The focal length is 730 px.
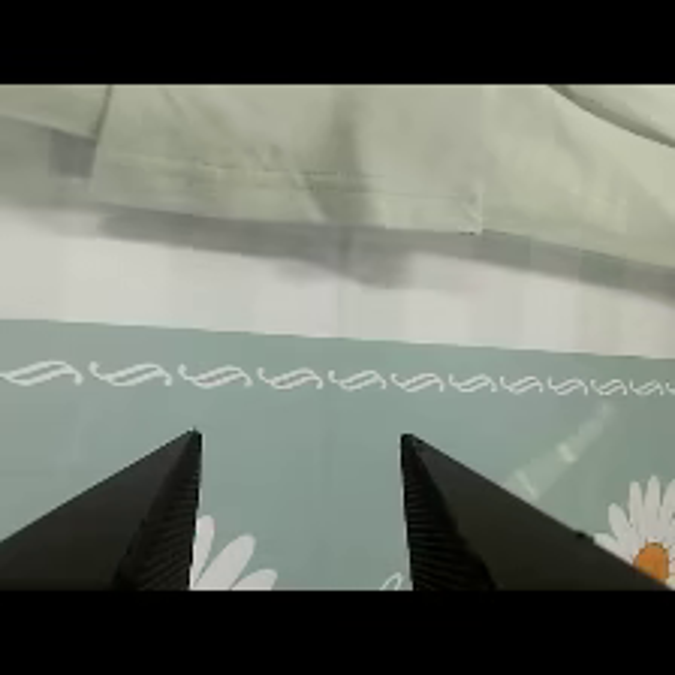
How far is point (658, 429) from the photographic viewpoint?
445 millimetres

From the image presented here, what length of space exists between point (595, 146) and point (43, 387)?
31.9 centimetres

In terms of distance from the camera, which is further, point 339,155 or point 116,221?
point 339,155

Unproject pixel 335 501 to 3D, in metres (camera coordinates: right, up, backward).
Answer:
(0.010, -0.069, -0.326)

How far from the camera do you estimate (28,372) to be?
258mm

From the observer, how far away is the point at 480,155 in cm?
36.2

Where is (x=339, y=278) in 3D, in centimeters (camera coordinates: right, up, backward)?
(1.1, 3.2, -32.3)

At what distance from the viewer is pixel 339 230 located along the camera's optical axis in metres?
0.322

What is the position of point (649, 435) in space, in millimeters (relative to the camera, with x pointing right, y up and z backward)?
(204, -52, -440)

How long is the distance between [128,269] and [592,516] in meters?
0.298

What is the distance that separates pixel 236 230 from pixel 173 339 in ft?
0.171

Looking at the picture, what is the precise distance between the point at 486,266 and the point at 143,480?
0.299 m

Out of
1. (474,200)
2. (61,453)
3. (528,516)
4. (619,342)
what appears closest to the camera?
(528,516)

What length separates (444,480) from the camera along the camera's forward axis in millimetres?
100

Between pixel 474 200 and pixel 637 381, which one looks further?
pixel 637 381

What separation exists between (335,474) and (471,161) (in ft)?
0.552

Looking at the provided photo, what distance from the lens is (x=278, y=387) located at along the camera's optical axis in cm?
31.0

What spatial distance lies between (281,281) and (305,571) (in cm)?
12.8

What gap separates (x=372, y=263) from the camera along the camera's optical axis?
13.08 inches

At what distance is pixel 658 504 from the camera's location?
447 mm

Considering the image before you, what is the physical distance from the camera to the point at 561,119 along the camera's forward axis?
390mm

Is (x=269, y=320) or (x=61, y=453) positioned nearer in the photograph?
(x=61, y=453)

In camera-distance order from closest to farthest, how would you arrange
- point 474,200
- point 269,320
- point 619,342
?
1. point 269,320
2. point 474,200
3. point 619,342
